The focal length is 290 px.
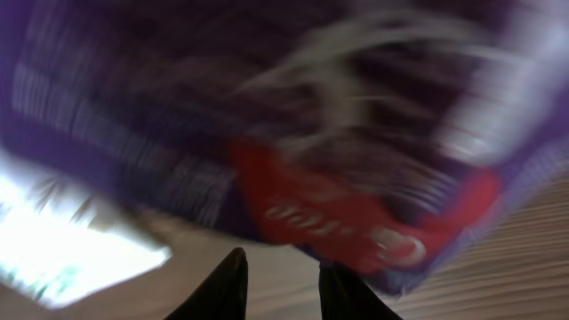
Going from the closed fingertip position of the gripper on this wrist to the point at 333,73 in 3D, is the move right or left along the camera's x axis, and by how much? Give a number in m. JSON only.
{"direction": "right", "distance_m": 0.022}

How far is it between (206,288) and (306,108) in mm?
84

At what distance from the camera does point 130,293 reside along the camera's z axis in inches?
7.03

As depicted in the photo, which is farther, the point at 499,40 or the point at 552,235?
the point at 552,235

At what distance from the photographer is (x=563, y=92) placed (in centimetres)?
11.7

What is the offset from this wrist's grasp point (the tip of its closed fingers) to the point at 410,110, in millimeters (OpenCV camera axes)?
(56, -56, 31)

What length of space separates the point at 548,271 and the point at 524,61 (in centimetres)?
11.5

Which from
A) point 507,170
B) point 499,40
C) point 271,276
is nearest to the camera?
point 499,40

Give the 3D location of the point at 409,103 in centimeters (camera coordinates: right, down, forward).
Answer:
(5.5, -2.4, 12.5)

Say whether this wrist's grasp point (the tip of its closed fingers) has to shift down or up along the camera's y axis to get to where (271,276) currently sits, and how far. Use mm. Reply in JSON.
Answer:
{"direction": "down", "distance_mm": 33}

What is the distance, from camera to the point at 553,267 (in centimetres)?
15.0

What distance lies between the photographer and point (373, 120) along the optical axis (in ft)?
0.42

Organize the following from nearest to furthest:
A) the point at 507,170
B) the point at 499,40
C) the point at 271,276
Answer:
the point at 499,40, the point at 507,170, the point at 271,276

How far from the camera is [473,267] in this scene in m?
0.15

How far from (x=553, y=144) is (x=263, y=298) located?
0.17 metres

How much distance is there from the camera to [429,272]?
15.6cm

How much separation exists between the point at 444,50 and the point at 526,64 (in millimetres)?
33

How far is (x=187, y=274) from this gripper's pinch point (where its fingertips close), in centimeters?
9.7

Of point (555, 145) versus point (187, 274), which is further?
point (187, 274)

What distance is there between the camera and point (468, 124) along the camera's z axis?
127 millimetres

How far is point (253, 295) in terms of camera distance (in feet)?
0.57

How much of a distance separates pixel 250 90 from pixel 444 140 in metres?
0.09

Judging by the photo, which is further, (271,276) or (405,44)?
(271,276)

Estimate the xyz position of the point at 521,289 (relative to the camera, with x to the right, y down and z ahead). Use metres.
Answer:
(0.132, 0.072, 0.158)

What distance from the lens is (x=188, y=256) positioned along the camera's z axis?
6.32 inches

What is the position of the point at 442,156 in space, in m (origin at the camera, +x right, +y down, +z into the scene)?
(0.073, -0.001, 0.131)
